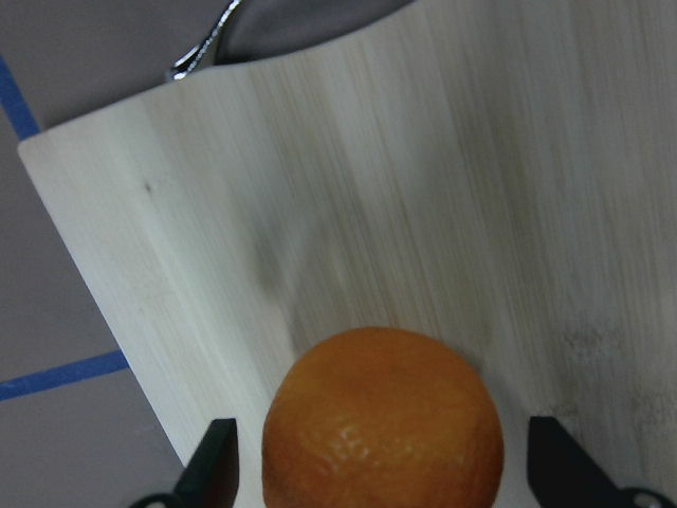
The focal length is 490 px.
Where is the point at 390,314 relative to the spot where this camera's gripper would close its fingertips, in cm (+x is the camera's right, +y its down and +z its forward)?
(0.5, -3.7, 0.8)

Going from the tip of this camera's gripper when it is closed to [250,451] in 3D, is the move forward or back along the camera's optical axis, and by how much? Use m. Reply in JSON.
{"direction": "forward", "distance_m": 0.041}

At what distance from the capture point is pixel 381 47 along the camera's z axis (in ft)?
0.454

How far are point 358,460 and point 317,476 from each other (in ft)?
0.037

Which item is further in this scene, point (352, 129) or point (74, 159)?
point (74, 159)

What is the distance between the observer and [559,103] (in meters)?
0.138

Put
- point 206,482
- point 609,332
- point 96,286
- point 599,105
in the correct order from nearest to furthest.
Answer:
point 206,482, point 599,105, point 609,332, point 96,286

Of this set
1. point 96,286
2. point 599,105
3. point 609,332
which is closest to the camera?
point 599,105

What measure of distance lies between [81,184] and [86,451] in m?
0.140

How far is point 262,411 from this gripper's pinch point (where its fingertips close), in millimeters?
54

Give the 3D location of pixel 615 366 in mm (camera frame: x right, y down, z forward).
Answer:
(92, 37, 165)

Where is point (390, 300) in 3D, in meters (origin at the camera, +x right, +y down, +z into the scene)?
(0.017, 0.015, 0.166)

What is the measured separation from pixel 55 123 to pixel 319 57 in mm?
103

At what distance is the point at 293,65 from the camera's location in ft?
0.471

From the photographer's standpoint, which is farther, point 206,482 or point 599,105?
point 599,105

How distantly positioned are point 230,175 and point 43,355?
0.133 m

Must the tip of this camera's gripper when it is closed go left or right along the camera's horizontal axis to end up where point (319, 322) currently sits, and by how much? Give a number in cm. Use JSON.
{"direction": "left", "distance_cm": 2.0}

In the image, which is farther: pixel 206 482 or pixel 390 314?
pixel 390 314

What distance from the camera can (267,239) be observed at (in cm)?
16.4

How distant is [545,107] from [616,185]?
3.2cm

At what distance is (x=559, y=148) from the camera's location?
0.466ft

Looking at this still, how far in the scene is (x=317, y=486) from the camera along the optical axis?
125 millimetres

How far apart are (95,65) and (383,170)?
10.5 cm

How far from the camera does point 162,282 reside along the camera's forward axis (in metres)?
0.178

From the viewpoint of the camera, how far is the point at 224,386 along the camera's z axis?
191 millimetres

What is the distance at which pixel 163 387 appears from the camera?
198 millimetres

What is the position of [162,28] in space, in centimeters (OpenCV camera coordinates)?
(-5.8, -7.4, 15.9)
